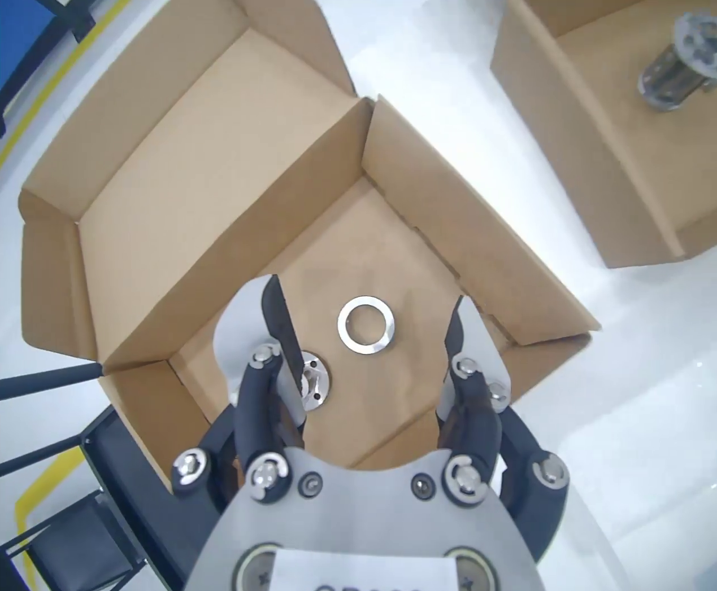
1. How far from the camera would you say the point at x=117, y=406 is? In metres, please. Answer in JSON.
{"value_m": 0.212}
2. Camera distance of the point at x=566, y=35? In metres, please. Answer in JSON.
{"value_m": 0.213}
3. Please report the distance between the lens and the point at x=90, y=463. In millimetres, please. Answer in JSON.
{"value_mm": 547}
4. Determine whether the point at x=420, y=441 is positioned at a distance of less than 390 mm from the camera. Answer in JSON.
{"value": true}
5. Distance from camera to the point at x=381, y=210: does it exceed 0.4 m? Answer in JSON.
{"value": false}
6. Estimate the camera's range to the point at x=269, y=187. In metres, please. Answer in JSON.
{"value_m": 0.192}
